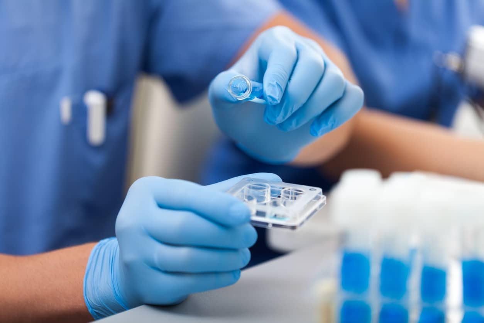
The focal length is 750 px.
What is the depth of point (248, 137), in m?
0.676
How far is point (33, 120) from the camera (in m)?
0.872
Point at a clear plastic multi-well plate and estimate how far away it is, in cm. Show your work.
Location: (278, 202)
Edge pixels: (228, 192), (324, 206)
Span in the image = sqrt((324 - 228)^2 + (206 - 192)^2) = 97 px
Real span: about 7.1 cm
Distance from the camera = focal length * real span / span in the image = 750 * 7.1 / 97 = 54.9 cm
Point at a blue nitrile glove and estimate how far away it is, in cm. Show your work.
Location: (169, 245)
Edge pixels: (85, 292), (280, 180)
Span in the image = sqrt((280 - 85)^2 + (292 - 180)^2) = 225 px
Real span: about 16.8 cm
Distance from the camera = focal length * real span / span in the image = 750 * 16.8 / 225 = 56.0 cm
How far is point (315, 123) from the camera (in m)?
0.655
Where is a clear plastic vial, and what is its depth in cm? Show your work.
Location: (246, 89)
Edge pixels: (228, 82), (265, 101)
Span in the image = sqrt((265 - 228)^2 + (101 - 82)^2) = 42 px
Real span: about 3.3 cm
Distance from the camera = focal length * real span / span in the image = 750 * 3.3 / 42 = 58.9 cm
